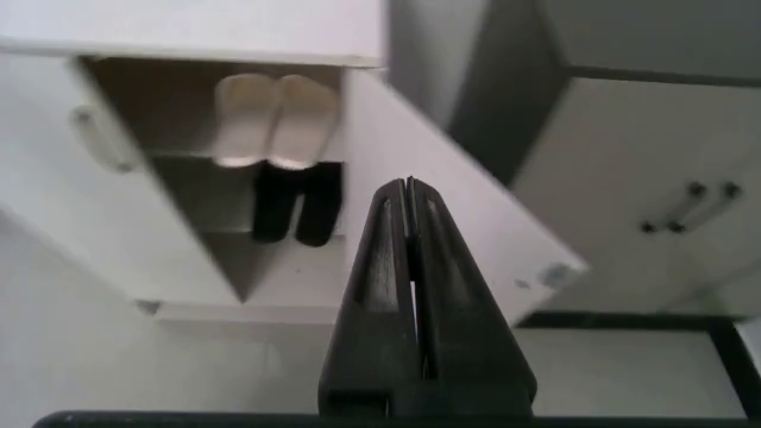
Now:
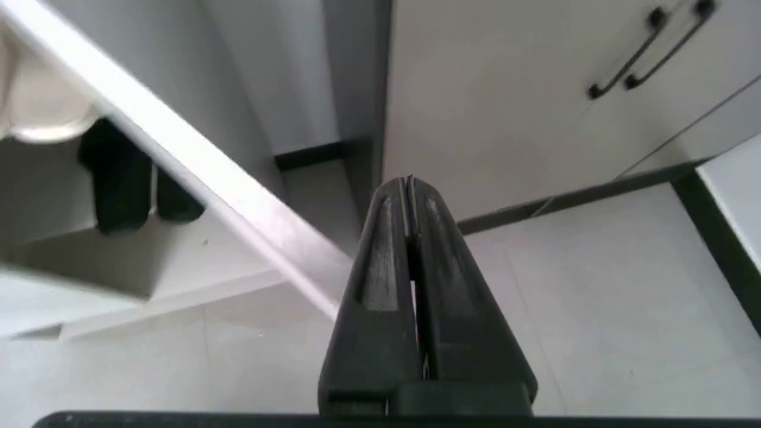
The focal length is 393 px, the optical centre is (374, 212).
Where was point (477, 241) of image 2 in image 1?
[519, 338]
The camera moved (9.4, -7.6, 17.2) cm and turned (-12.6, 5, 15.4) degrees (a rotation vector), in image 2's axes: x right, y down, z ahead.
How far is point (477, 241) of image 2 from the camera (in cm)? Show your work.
Same point in image 1: (519, 338)
Lens distortion: small
With the camera's turn undone = (519, 338) rotated by (12.6, -5, -15.4) degrees = (492, 211)
Disparity in y = 211 - 241 = -30 px
Pixels from centre = 211 - 212 = -1 px
Depth = (focal length · move down - pixels from centre · move ahead) / disparity = (393 · (-7.6) - (-1) · 17.2) / (-30) = (-2986.8 - (-17.2)) / (-30) = -2969.6 / (-30) = 99.0 cm
